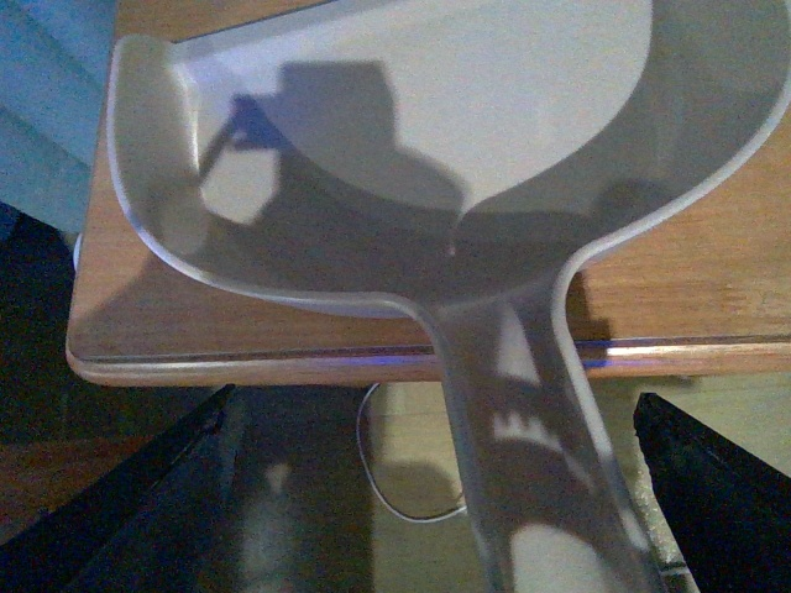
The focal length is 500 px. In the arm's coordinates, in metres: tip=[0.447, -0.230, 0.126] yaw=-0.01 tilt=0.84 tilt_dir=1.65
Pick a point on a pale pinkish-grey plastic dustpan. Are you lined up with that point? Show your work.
Pale pinkish-grey plastic dustpan: pixel (372, 111)
Spot straight below the gripper: (438, 408)
Error right in the image ≈ -0.025 m
Error up in the image ≈ 0.127 m
Image right, in the arm's axes = (cos(yaw), sin(yaw)) = (cos(-0.01), sin(-0.01)) = (1.000, -0.010)
Image up, in the arm's axes = (-sin(yaw), cos(yaw)) = (0.010, 1.000)
Move = error right * image right + error up * image up = -0.025 * (1.000, -0.010) + 0.127 * (0.010, 1.000) = (-0.024, 0.127) m
Goal = tip + move = (0.447, -0.230) + (-0.024, 0.127) = (0.423, -0.103) m
Distance to move = sqrt((-0.024)^2 + 0.127^2) = 0.129 m
Lined up (within 0.02 m)? 0.129 >= 0.02, so no
